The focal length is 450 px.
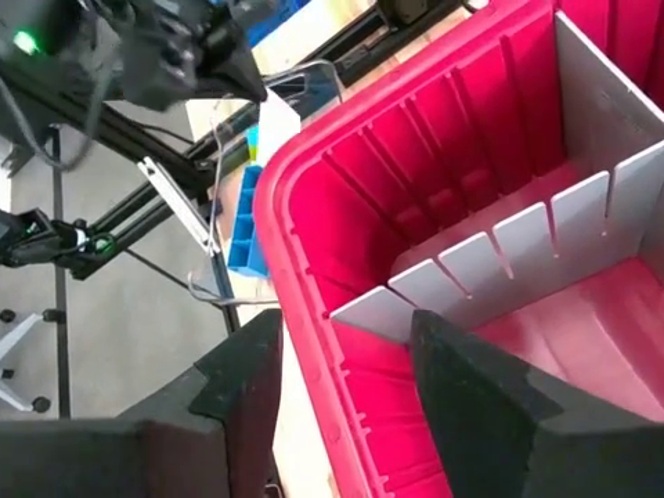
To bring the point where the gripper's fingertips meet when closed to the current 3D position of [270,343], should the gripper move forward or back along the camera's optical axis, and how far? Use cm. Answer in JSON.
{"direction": "back", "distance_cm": 2.5}

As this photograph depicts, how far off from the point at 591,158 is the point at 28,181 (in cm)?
286.7

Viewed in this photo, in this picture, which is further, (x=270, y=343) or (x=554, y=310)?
(x=554, y=310)

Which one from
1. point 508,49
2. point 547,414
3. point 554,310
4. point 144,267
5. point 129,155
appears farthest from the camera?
point 144,267

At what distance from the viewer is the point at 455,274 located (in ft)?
0.908

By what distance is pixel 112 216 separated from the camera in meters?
0.697

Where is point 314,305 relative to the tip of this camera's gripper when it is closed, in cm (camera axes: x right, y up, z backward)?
(-1.5, -1.5, -16.1)

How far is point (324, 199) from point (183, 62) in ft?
0.470

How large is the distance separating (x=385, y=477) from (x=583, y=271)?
0.239 metres

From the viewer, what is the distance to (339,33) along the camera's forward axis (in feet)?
1.941

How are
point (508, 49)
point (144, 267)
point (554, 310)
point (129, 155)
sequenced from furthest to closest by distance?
point (144, 267), point (129, 155), point (554, 310), point (508, 49)

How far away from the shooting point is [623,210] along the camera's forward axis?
27.4 cm

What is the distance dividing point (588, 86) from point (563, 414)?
0.274 m

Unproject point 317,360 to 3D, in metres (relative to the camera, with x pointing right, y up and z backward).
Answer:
(-0.008, -0.062, -0.249)

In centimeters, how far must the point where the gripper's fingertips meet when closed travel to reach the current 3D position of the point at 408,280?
15.6

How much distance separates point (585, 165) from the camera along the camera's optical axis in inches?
14.43

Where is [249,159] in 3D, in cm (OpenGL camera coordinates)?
(-11.7, 12.6, -62.8)

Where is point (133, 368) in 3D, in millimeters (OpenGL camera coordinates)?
(-725, -436, -1590)

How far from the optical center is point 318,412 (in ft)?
0.785

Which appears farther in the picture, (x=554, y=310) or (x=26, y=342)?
(x=26, y=342)

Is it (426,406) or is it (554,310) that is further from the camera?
(554,310)

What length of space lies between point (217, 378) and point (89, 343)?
1.978 meters

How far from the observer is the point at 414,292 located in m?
0.278

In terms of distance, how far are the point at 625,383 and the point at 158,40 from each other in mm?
424

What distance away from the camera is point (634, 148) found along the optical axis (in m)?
0.266

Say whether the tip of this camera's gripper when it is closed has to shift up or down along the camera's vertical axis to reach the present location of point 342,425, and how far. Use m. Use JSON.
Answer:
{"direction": "down", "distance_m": 0.072}

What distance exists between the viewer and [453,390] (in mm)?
83
